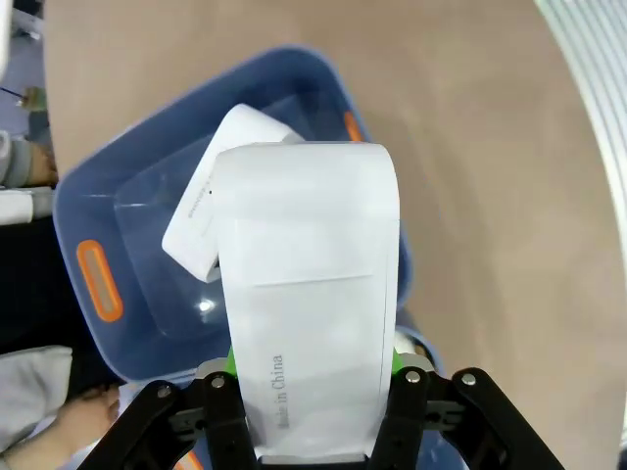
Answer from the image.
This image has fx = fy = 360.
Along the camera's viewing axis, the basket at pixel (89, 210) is 0.31 m out.
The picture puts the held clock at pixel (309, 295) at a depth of 0.10 m.
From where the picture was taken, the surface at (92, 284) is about 0.29 m away.
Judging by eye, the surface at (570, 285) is 0.29 m from the camera.
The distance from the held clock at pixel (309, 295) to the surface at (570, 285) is 0.32 m.
